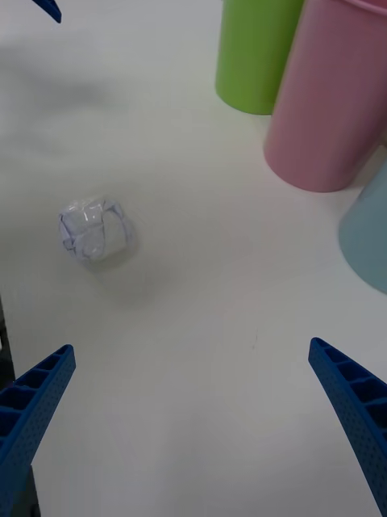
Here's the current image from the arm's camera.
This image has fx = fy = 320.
(1) Is the blue bin near 367,235 or the green bin near 258,56 the nearer one? Tell me briefly.
Solution: Should be the blue bin.
(2) Give the depth of the trash relative to the camera. (Unit: cm) Tell me briefly.
Solution: Maybe 33.7 centimetres.
(3) I want to know how far the green bin near 258,56 is from the trash near 94,230. (Unit: cm) Tell me briefly.
Solution: 34.7 centimetres or so.
(4) Planning a pinch grasp on the trash: how wide is it (cm)? Tell me briefly.
Solution: 7.3 centimetres
